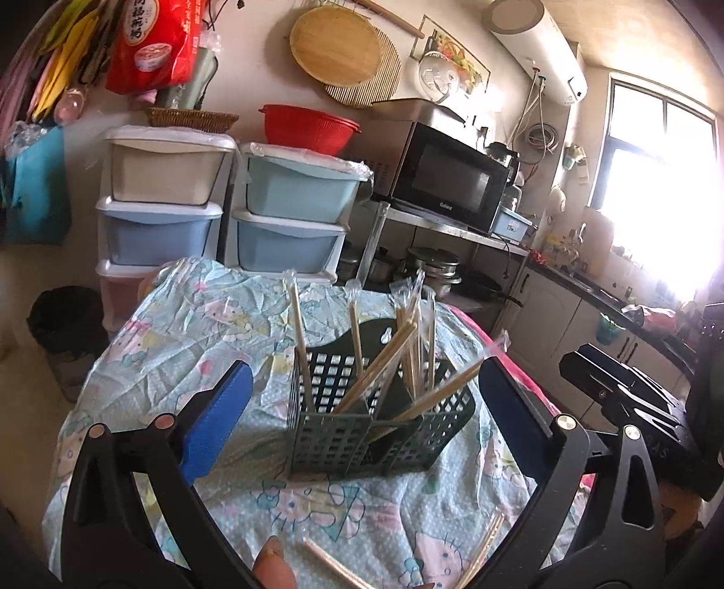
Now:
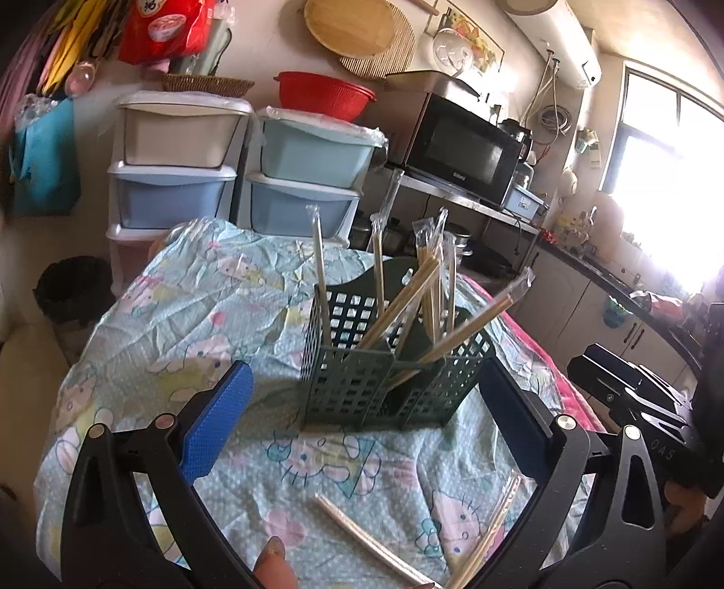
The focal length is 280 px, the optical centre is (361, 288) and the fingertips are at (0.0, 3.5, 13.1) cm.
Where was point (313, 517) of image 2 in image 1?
[302, 558]
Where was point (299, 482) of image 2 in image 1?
[288, 528]
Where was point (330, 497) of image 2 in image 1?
[317, 541]
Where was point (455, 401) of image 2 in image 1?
[438, 447]
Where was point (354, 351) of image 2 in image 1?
[332, 416]
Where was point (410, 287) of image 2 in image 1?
[388, 349]
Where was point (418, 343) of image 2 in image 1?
[398, 400]
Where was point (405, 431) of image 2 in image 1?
[388, 477]
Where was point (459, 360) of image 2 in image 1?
[436, 417]
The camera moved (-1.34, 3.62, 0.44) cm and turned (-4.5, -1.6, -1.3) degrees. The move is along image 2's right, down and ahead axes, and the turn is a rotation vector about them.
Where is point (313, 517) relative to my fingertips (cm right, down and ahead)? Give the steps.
In image 1: (302, 558)
Lens distortion: too large to triangulate
Depth ≈ 16.5 cm
Right of the camera ≈ -3.8 cm
Down from the camera ≈ 18.3 cm
From the fingertips = (right, down, depth) − fingertips = (-3.8, 18.3, 16.5) − (0.0, 3.5, 13.1) = (-3.8, 14.8, 3.4) cm
Would the fingertips close on that exact spot? no
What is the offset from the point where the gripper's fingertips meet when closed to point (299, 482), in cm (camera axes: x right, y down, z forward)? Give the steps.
In image 1: (288, 528)
Lens distortion: too large to triangulate
Depth ≈ 18.9 cm
Right of the camera ≈ -5.2 cm
Down from the camera ≈ 16.3 cm
From the fingertips = (right, down, depth) − fingertips = (-5.2, 16.3, 18.9) − (0.0, 3.5, 13.1) = (-5.2, 12.8, 5.8) cm
Would the fingertips close on that exact spot? no
